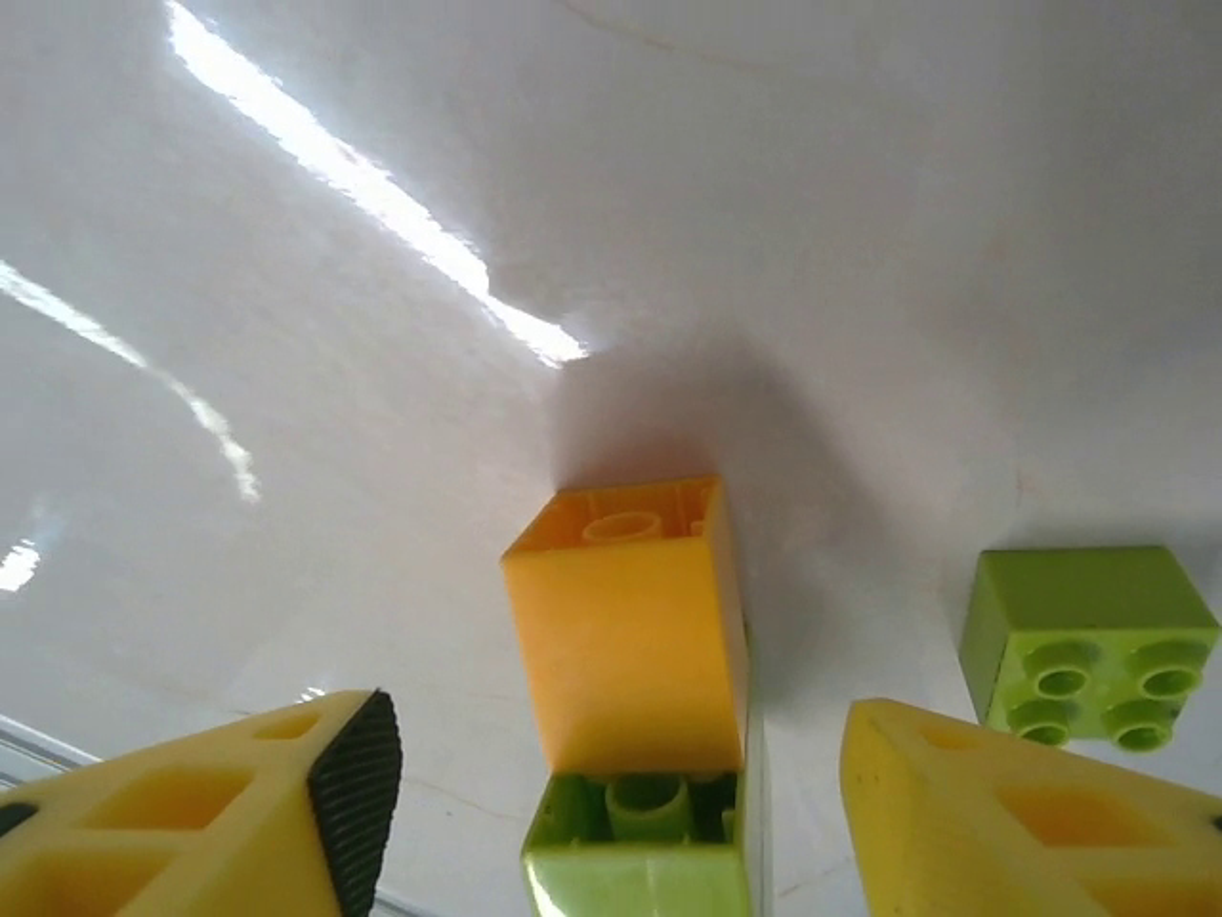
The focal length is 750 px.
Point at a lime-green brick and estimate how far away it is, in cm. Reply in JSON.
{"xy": [640, 851], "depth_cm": 10.1}
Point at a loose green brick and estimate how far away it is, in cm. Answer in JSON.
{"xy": [1085, 640], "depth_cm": 12.3}
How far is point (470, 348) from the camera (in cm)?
12.3
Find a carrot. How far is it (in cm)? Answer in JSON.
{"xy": [631, 707], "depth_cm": 11.2}
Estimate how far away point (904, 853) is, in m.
0.075
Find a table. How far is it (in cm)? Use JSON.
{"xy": [287, 287], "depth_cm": 12.0}
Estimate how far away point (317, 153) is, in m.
0.106
